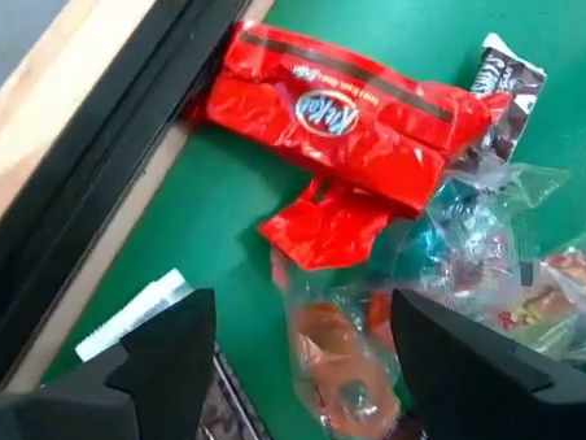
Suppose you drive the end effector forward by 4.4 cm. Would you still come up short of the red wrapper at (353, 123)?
No
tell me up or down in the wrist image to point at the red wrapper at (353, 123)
Up
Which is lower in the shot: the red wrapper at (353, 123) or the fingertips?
The fingertips
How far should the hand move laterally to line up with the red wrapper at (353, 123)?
1.2 cm to the right
